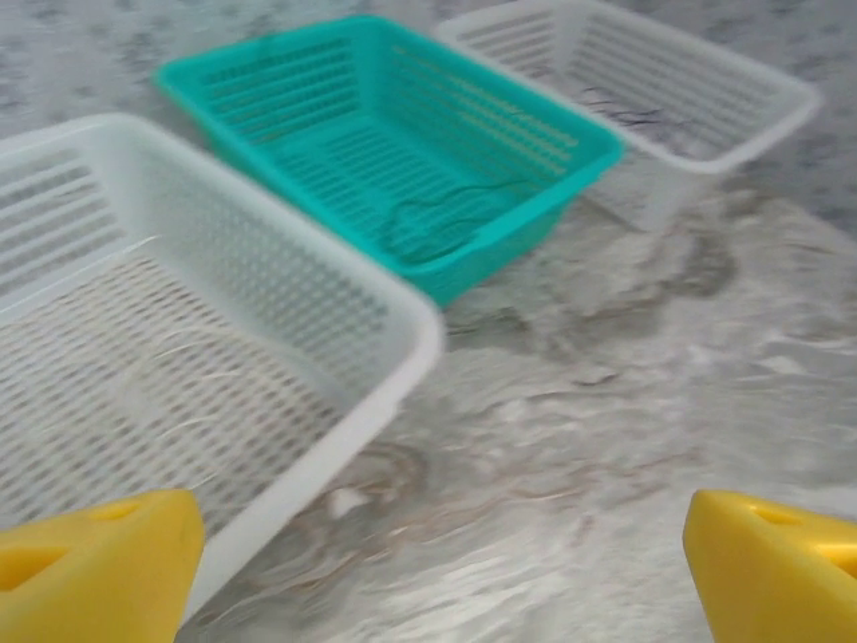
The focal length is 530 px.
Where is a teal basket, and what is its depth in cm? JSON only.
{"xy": [433, 161], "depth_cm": 57.5}
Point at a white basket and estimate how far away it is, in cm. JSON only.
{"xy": [721, 106], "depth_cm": 59.9}
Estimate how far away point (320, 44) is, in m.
0.551
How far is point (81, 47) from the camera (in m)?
0.453
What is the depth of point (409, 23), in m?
0.620
